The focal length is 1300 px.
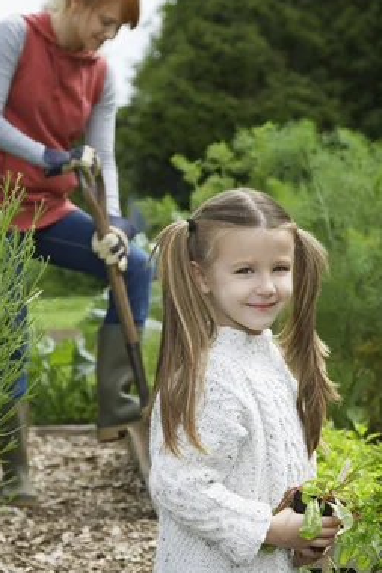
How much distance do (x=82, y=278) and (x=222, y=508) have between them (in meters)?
16.2

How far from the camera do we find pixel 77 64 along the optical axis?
16.0ft

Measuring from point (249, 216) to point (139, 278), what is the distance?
2602 millimetres

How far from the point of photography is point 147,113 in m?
17.8

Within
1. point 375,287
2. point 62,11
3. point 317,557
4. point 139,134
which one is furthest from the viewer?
point 139,134

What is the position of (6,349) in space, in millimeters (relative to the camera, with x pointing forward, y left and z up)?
(3310, 471, -160)

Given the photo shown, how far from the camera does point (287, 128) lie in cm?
713

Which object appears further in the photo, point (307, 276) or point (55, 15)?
point (55, 15)

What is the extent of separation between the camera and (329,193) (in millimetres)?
6055

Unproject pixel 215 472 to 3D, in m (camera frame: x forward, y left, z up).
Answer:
(2.46, -0.05, -0.36)

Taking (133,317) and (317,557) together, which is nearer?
(317,557)

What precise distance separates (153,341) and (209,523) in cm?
412

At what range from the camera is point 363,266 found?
5431 millimetres

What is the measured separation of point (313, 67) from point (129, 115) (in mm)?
2681

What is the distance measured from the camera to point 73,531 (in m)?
4.70

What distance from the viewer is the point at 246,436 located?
2.51 metres

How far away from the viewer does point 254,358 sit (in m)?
2.65

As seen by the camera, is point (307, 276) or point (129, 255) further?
point (129, 255)

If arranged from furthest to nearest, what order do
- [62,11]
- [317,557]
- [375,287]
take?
[375,287] → [62,11] → [317,557]

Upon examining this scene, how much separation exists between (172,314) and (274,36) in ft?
53.5

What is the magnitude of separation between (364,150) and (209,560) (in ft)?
15.5

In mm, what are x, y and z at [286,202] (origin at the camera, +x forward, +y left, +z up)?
(5818, -426, 374)

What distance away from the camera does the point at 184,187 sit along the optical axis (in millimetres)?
18840
